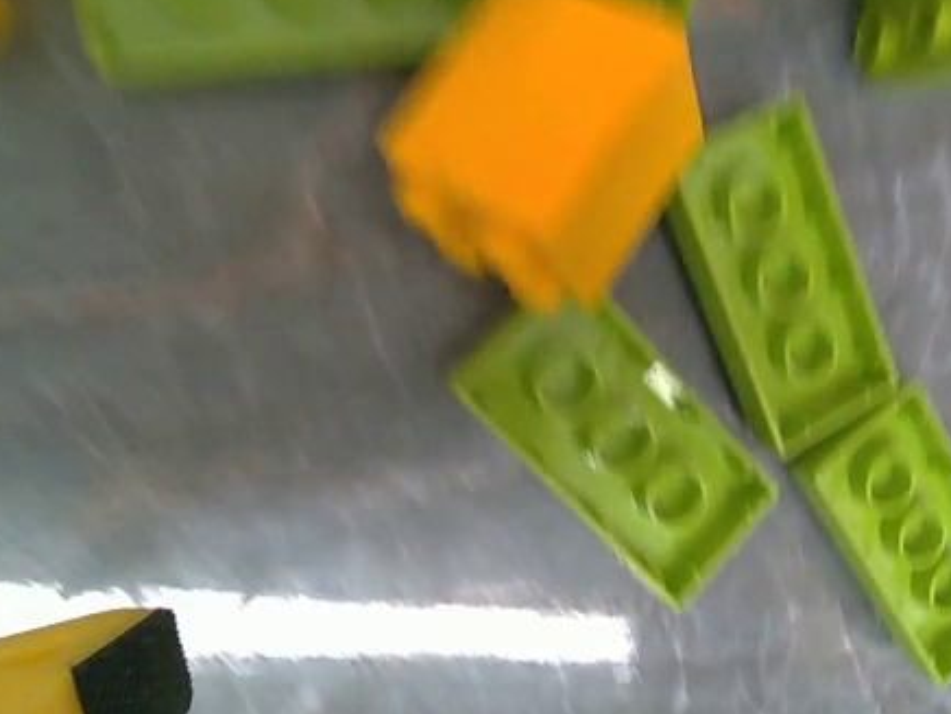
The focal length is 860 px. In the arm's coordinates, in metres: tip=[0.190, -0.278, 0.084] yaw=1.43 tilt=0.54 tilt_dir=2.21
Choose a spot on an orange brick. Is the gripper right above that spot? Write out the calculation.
Orange brick: at (546, 132)
Going straight down, the gripper lands at: (429, 493)
Gap right in the image ~ 0.010 m
Gap up in the image ~ 0.061 m
Image right, in the arm's axes = (cos(yaw), sin(yaw)) = (cos(1.43), sin(1.43)) = (0.140, 0.990)
Image up, in the arm's axes = (-sin(yaw), cos(yaw)) = (-0.990, 0.140)
Move = gap right * image right + gap up * image up = 0.010 * (0.140, 0.990) + 0.061 * (-0.990, 0.140) = (-0.059, 0.018) m
Goal = tip + move = (0.190, -0.278) + (-0.059, 0.018) = (0.131, -0.260) m
Length of the move = sqrt((-0.059)**2 + 0.018**2) = 0.062 m
Lined up (within 0.02 m)? 0.062 >= 0.02, so no
